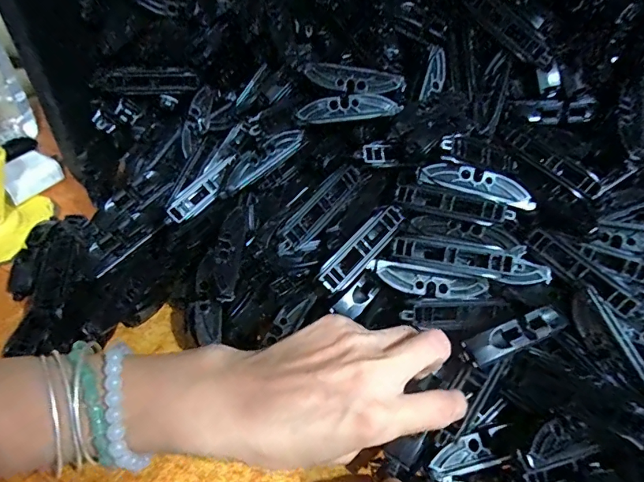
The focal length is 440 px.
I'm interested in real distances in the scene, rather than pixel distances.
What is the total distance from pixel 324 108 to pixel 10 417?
10.42 inches

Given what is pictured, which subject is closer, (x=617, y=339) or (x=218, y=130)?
(x=617, y=339)

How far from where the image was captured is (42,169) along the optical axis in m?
0.419

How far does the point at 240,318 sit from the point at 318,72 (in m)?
0.195

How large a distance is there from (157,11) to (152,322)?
10.82 inches

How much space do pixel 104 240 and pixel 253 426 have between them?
199 mm

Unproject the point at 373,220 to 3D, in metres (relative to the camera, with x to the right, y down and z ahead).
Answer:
(0.034, -0.014, 0.289)

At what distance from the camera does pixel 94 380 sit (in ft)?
0.672

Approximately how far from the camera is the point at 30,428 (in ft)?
0.654

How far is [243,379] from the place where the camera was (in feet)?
0.703

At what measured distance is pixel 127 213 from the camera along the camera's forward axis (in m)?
0.339

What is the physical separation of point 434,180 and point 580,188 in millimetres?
103

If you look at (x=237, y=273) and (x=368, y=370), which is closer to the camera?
(x=368, y=370)

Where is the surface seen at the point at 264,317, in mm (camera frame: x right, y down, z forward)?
(-39, 52, 296)

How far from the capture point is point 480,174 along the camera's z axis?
305 millimetres

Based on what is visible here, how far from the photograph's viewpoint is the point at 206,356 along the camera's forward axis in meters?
0.222

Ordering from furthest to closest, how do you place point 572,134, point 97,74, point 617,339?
point 97,74, point 572,134, point 617,339

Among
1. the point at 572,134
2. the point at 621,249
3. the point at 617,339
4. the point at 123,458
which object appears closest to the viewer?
the point at 123,458

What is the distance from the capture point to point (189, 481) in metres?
0.257

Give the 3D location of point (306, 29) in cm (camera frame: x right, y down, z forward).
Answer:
(-1.4, -18.1, 37.3)

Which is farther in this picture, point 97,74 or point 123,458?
point 97,74

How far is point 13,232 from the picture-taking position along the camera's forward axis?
15.01 inches

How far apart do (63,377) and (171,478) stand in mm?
97
